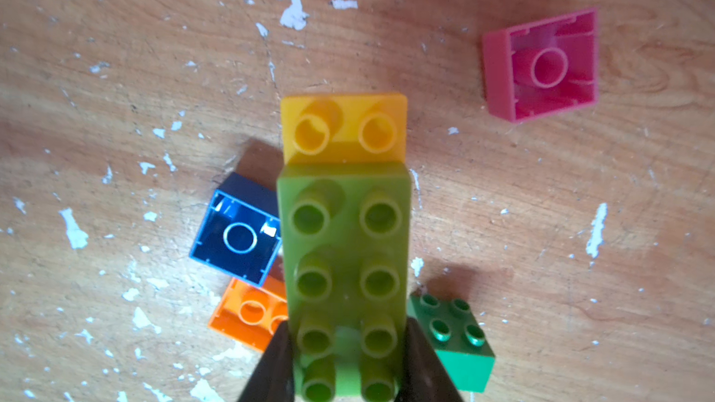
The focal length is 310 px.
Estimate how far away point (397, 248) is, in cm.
7.6
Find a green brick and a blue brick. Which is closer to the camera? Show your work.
Green brick: pixel (343, 205), depth: about 7.3 cm
Blue brick: pixel (239, 236), depth: about 12.9 cm
Compare the depths: 7.3 < 12.9
Answer: green brick
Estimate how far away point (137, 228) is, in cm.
14.9
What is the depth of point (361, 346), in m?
0.080
